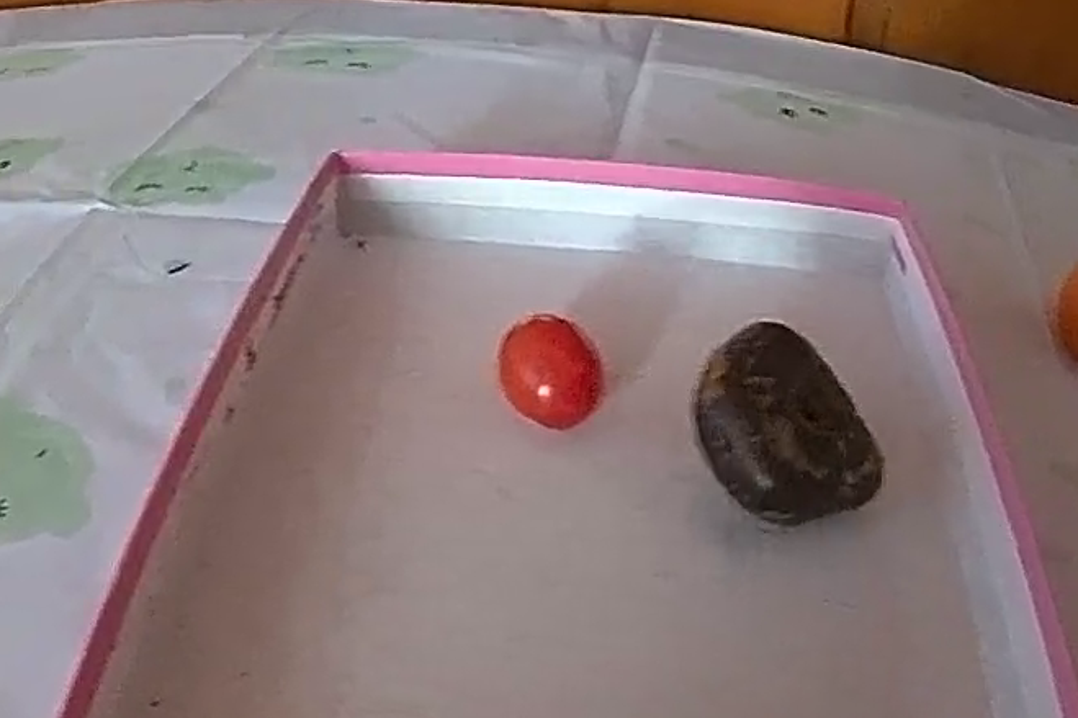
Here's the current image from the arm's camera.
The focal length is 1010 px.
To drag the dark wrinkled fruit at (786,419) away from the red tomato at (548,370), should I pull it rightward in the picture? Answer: yes
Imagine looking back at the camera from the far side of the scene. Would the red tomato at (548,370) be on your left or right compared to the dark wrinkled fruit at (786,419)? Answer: right
